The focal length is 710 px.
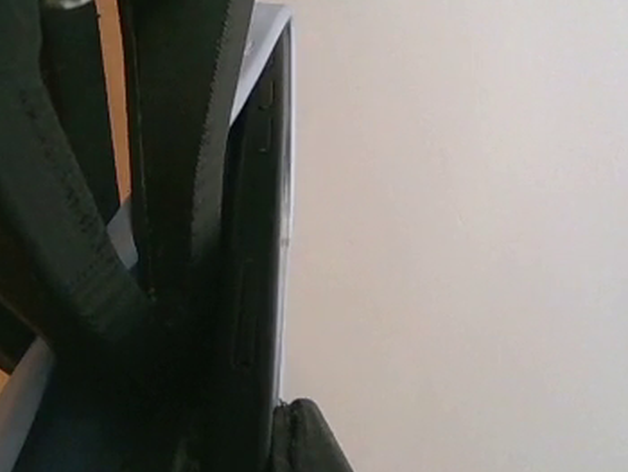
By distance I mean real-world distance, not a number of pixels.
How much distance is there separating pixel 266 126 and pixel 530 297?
0.428 metres

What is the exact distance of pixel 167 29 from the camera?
0.290 ft

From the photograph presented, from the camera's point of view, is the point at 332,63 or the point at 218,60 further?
the point at 332,63

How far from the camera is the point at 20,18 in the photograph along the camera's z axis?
0.051m

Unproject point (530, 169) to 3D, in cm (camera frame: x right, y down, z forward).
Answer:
(14.1, -4.5, 48.1)

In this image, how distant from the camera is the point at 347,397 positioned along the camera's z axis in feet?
1.924

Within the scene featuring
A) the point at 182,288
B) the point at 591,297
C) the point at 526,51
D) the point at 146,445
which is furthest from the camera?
the point at 591,297

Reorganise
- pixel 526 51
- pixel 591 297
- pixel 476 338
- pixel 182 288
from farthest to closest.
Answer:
pixel 476 338 > pixel 591 297 > pixel 526 51 > pixel 182 288

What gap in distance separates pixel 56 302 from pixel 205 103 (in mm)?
33

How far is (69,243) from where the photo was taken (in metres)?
0.068

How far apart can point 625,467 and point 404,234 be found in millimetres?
220

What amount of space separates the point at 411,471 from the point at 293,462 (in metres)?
0.543

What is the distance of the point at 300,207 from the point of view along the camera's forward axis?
547 mm

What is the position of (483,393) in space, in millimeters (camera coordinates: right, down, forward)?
(123, 116, 545)

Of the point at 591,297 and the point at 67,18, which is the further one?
the point at 591,297

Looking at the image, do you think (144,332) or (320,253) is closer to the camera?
(144,332)

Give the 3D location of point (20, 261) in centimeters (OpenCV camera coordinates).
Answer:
(-2.8, 0.2, 6.4)

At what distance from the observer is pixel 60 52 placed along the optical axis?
0.322 feet

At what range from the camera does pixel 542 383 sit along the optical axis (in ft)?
1.727

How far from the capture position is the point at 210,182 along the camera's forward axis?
0.097 metres

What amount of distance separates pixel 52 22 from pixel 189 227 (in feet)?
0.118

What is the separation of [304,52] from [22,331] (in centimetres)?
44.1

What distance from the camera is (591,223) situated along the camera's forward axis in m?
0.480
